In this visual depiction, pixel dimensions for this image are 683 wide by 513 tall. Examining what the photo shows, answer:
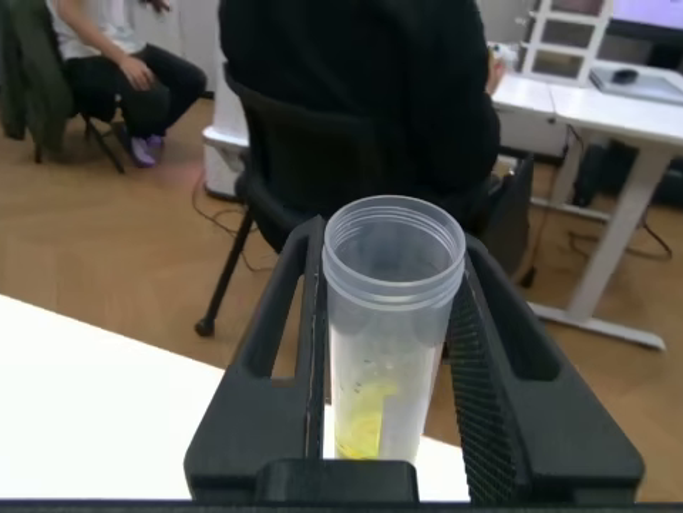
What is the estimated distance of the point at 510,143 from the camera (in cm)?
302.2

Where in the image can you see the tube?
[386, 335]

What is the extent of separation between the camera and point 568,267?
1927mm

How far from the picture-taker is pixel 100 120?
2668 millimetres

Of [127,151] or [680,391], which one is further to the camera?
[127,151]

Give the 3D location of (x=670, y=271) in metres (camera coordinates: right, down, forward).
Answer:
(1.421, 0.065, 1.953)

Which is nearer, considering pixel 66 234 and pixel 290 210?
pixel 290 210

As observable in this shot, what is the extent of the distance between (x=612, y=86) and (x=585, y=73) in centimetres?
9.5

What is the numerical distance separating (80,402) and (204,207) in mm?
1768

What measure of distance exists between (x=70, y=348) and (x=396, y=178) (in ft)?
1.89

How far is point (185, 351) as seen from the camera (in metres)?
1.34

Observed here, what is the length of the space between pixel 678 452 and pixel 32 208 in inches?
94.43

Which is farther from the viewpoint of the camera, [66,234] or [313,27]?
[66,234]

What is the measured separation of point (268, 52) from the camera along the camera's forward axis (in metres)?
0.76

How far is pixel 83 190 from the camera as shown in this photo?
207.6cm

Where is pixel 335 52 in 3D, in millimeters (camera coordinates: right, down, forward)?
(-10, -312, 708)

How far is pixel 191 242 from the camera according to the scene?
1.81 metres

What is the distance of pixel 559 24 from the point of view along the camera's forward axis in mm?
1493
